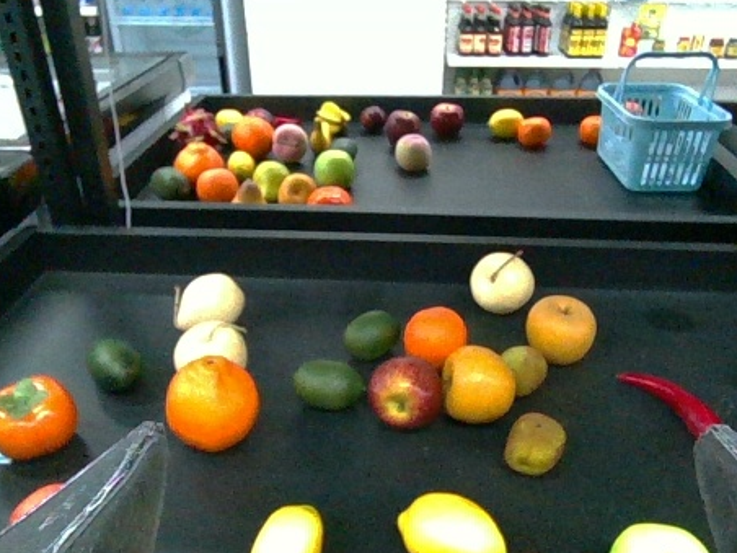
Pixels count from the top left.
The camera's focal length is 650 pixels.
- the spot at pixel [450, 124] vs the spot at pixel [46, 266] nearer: the spot at pixel [46, 266]
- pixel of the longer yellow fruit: [286, 545]
